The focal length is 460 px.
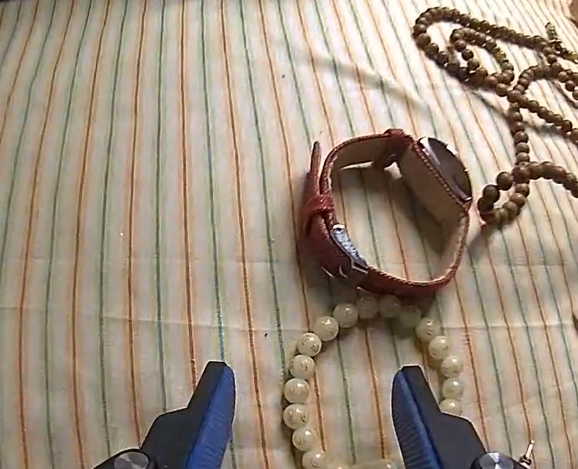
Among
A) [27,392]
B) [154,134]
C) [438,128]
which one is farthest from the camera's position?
[438,128]

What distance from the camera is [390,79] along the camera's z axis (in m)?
0.191

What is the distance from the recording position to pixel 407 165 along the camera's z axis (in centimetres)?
16.2

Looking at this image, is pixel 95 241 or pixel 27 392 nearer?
pixel 27 392

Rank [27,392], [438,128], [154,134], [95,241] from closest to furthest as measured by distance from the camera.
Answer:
1. [27,392]
2. [95,241]
3. [154,134]
4. [438,128]

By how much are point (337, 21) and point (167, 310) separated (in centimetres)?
15.8

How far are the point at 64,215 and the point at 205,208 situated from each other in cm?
4.9

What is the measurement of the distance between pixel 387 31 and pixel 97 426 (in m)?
0.210

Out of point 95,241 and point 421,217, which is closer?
point 95,241

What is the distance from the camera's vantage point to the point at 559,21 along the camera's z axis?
0.843 feet

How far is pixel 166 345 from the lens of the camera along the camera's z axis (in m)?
0.132

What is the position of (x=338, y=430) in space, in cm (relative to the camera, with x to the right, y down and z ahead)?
(1.5, 6.0, 13.0)

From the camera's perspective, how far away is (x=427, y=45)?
0.673 ft

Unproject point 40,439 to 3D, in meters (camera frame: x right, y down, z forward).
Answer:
(-0.076, 0.060, 0.113)

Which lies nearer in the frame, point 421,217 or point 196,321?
point 196,321

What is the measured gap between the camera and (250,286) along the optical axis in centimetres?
14.5

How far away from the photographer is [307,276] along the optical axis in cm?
14.9

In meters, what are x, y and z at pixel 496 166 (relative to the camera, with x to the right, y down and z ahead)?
(0.090, -0.031, 0.184)

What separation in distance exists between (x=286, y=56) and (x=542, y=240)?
0.135 meters

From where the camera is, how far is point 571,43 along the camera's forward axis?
0.246 meters

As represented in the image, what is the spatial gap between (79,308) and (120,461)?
7.0cm

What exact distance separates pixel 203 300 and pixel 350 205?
62mm

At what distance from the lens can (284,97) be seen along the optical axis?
0.589ft
